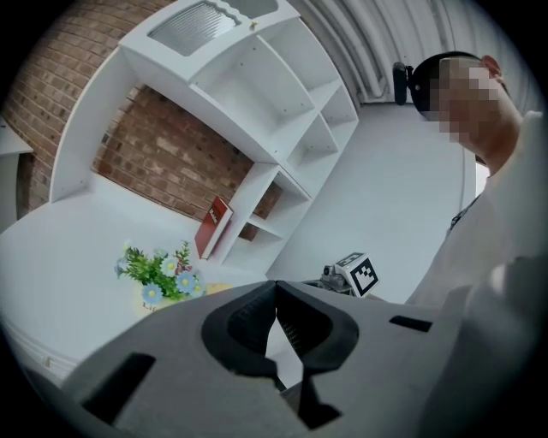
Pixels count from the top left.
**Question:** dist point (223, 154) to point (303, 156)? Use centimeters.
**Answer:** 51.2 cm or so.

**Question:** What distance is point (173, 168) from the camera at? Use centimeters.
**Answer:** Around 51.5 cm.

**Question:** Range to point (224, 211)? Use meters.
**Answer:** 0.485 m from the camera.

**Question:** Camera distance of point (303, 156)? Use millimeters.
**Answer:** 822 mm.

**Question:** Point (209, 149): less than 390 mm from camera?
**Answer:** no

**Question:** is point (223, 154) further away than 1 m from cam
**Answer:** no

